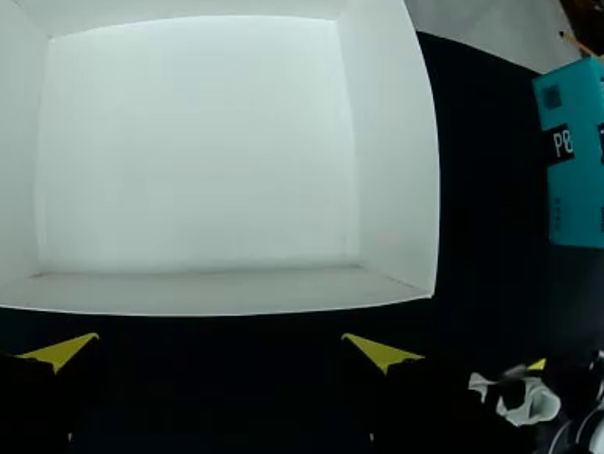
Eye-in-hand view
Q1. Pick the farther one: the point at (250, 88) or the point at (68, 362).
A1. The point at (250, 88) is deeper.

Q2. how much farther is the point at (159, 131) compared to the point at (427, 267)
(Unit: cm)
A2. It's 7.2 centimetres deeper.

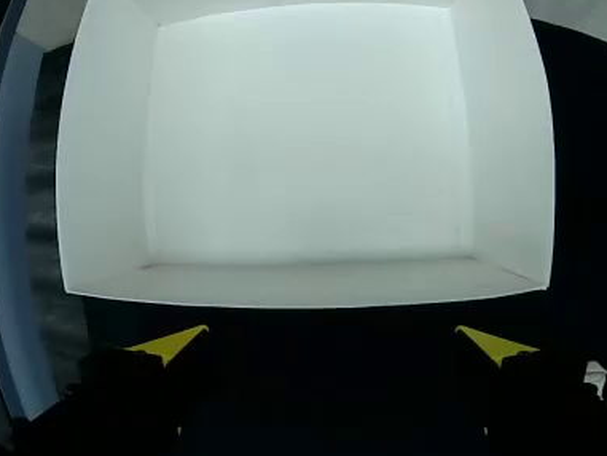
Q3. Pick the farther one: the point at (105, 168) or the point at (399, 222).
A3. The point at (399, 222) is deeper.

